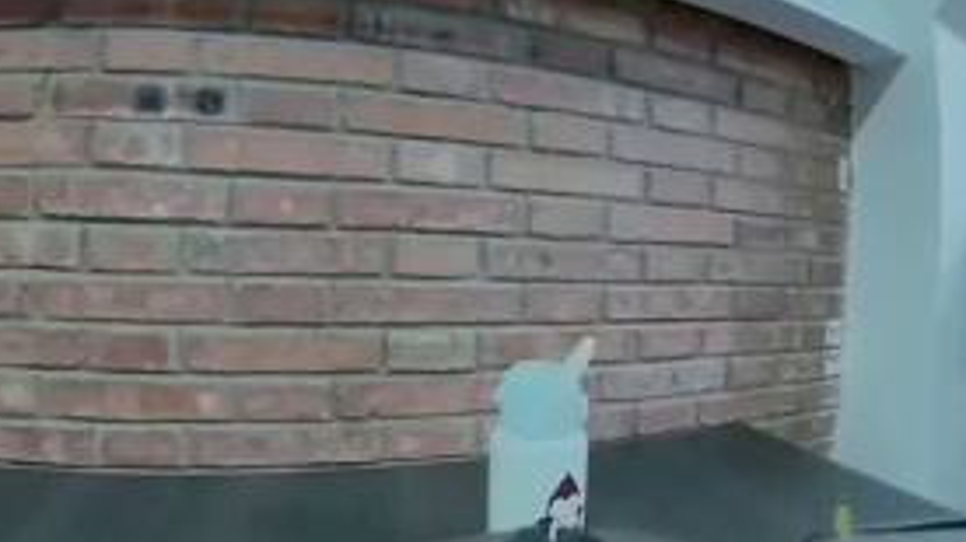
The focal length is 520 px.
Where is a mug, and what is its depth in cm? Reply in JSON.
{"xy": [540, 459], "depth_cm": 40.5}
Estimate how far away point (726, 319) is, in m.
0.828
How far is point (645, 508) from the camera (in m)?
0.546
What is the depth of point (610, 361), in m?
0.746
